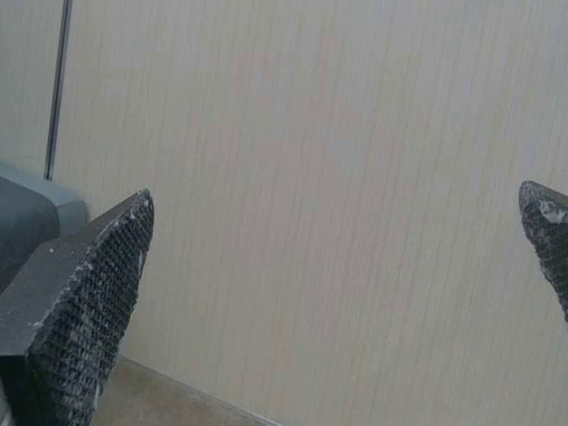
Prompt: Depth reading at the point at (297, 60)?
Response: 93.4 cm

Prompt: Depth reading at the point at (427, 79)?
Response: 87.4 cm

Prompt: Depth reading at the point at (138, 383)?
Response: 104.9 cm

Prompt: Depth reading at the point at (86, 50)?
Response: 105.2 cm

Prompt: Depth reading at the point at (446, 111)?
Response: 87.2 cm

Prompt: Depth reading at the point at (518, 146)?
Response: 84.6 cm

